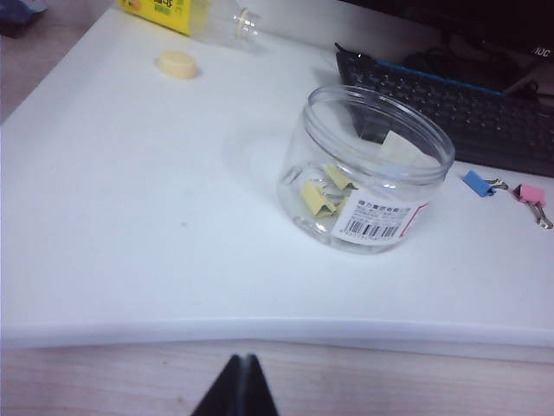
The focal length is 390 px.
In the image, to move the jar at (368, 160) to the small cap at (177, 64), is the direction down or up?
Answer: up
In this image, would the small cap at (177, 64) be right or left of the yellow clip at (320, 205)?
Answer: left
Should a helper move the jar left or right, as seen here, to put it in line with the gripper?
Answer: left
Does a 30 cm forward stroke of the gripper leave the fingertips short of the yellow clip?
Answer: no
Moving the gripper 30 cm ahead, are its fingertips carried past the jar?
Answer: yes
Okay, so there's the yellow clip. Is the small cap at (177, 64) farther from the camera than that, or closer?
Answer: farther
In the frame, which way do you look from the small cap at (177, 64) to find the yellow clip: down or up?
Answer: down
